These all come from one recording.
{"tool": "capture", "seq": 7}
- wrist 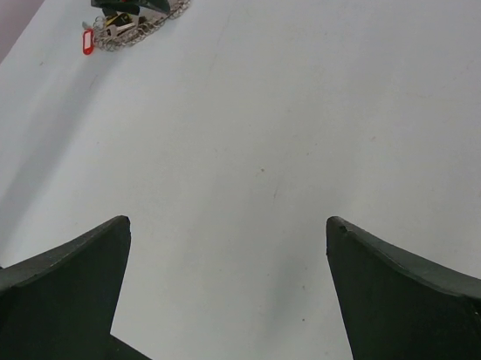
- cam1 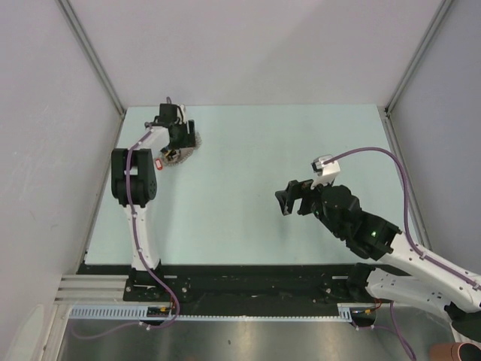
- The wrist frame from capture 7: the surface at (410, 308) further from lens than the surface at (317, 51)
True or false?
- False
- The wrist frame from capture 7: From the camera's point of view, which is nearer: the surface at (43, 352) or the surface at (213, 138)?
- The surface at (43, 352)
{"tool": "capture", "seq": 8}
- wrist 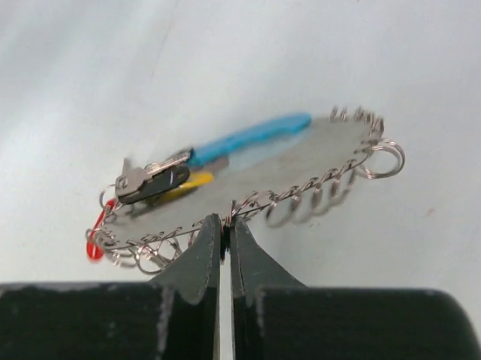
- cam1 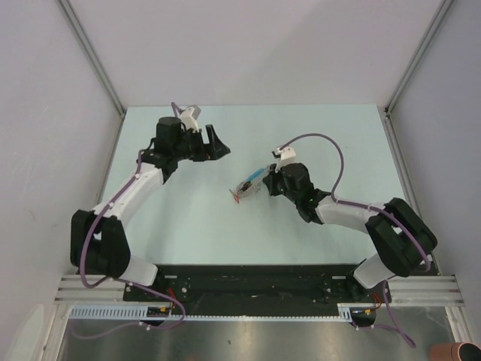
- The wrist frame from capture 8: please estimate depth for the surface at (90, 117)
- 0.297m
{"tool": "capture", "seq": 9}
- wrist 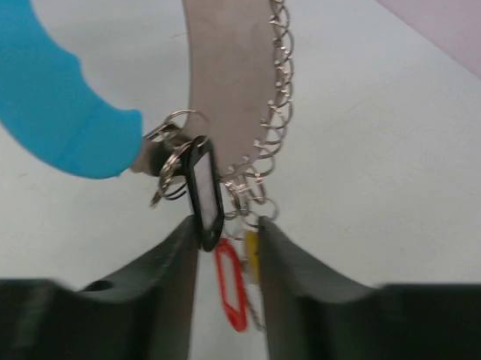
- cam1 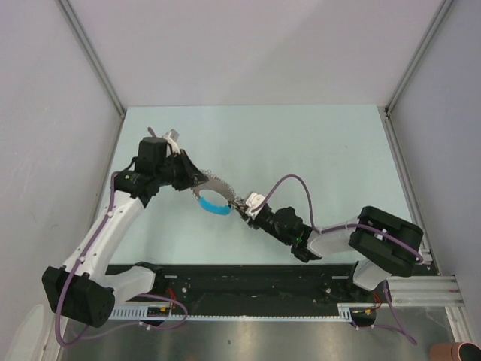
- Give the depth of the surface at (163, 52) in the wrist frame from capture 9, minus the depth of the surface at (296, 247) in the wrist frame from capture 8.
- 0.156m
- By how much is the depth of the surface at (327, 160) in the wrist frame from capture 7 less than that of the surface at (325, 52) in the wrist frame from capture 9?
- 0.067m
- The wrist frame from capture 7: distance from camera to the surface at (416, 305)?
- 0.078m
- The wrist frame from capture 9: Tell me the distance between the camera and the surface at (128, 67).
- 0.360m
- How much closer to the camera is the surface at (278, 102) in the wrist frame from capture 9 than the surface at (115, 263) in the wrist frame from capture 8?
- 0.095m
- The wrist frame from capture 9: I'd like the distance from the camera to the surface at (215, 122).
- 0.141m
